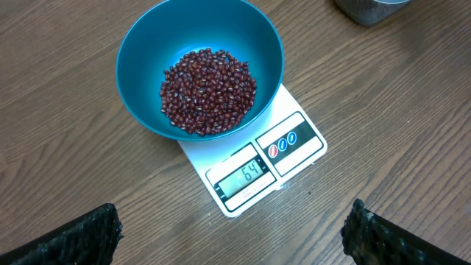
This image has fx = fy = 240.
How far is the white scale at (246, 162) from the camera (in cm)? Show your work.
Real size ~ 15.2 cm
Edge pixels: (203, 181), (306, 115)
Size in the image = sqrt((306 - 203)**2 + (181 - 115)**2) = 122 px
Depth = focal length * real size / size in the image = 240 * 15.2 / 122 = 29.9 cm
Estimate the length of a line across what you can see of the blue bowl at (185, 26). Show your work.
Real size ~ 16.7 cm
Edge pixels: (115, 70), (283, 70)
Size in the image = 283 - 115 = 168 px
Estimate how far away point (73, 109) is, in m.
0.338
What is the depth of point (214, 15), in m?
0.280
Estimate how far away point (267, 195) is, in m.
0.296
